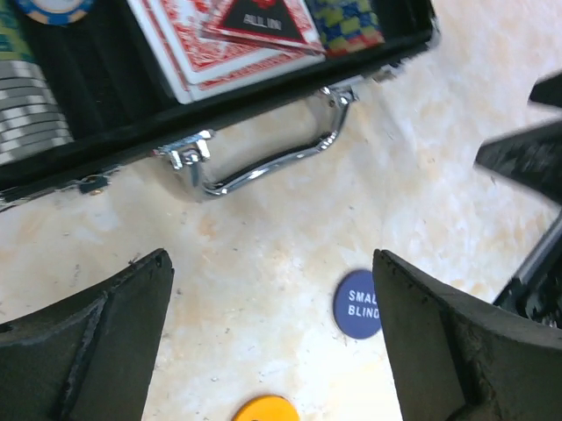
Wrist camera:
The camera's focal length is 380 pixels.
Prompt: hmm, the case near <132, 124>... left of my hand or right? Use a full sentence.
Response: To grasp the case near <132, 124>, the jaws have to slide left.

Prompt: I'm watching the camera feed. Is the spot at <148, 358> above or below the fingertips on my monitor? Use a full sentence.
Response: In the camera image, the spot at <148, 358> is below the fingertips.

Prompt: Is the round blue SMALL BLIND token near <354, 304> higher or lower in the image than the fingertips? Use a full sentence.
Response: In the image, the round blue SMALL BLIND token near <354, 304> appears lower than the fingertips.

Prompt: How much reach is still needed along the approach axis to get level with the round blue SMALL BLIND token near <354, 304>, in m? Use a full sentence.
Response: Projected onto the approach axis, the distance from the fingertips to the round blue SMALL BLIND token near <354, 304> comes to 0.038 m.

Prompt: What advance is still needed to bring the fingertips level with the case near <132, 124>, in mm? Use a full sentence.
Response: For the fingertips to be even with the case near <132, 124>, the arm must advance 57 mm.

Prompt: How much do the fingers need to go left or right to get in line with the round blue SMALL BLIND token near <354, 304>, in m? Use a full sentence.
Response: Seen from the wrist camera, the round blue SMALL BLIND token near <354, 304> is offset from the fingertips by 0.057 m to the right.

